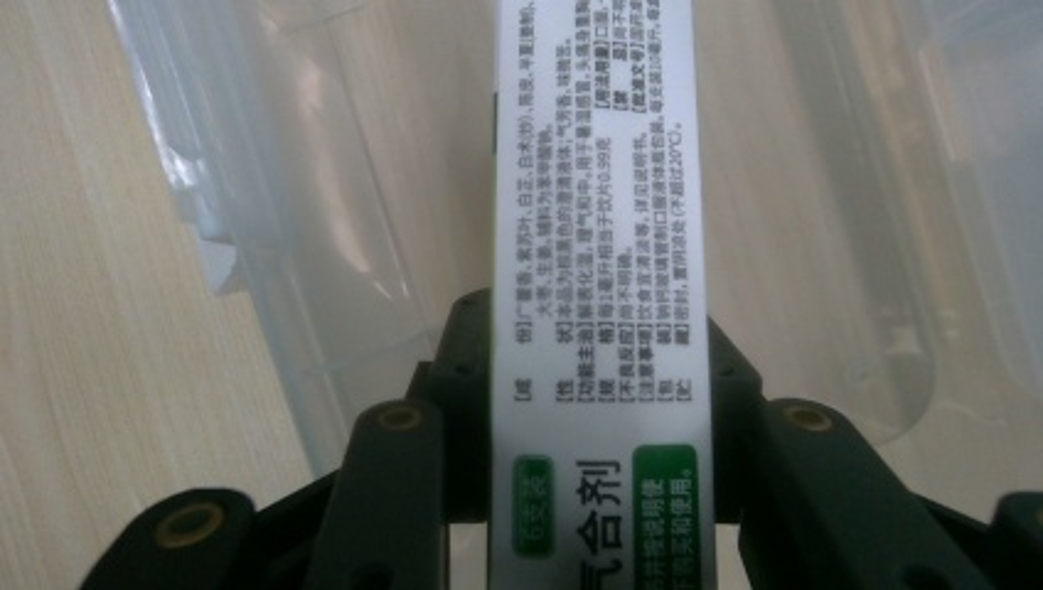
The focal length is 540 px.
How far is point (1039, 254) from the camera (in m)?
0.20
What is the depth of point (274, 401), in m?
0.20
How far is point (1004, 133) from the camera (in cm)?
20.1
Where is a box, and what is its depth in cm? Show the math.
Pixel: (596, 247)
Edge pixels: (493, 295), (707, 295)
Size in pixels = 707 - 493 = 214 px
Real size ~ 3.0 cm
Distance = focal length * real size / size in pixels = 540 * 3.0 / 214 = 7.6 cm
